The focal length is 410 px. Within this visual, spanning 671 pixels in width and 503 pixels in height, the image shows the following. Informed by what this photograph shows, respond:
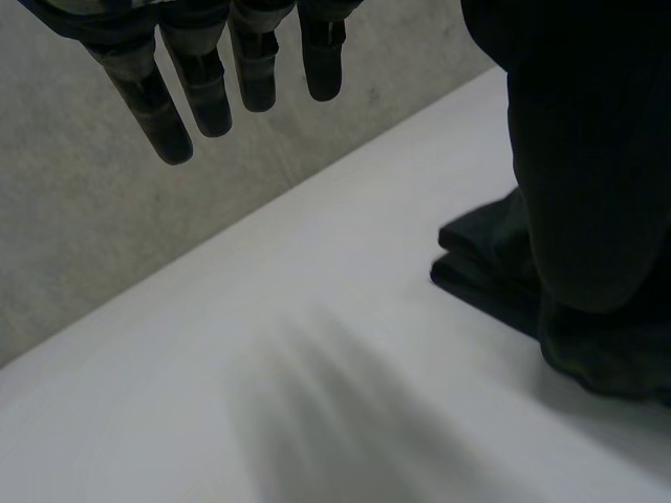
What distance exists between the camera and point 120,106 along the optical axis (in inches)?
23.17

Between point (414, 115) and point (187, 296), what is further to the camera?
point (414, 115)

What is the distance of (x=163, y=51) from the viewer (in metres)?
0.60

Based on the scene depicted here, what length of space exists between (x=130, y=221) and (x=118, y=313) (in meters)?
0.14

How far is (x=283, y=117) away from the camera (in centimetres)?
70.0

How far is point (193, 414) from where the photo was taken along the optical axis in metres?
0.38

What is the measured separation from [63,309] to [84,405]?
24.0 centimetres

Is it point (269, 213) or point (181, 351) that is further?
point (269, 213)

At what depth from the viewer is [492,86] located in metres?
0.75

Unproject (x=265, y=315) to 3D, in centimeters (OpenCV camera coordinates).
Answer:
(-7.9, 6.8, 46.0)

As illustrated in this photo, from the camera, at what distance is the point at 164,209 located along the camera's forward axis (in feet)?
2.13

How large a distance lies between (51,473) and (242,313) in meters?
0.23

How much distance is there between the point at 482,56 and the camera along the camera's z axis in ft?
2.79

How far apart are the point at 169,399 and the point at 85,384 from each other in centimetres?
14.6

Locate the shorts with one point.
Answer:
[477,267]

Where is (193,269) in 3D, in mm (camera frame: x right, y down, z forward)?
(-215, 22, 618)

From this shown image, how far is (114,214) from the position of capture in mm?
620
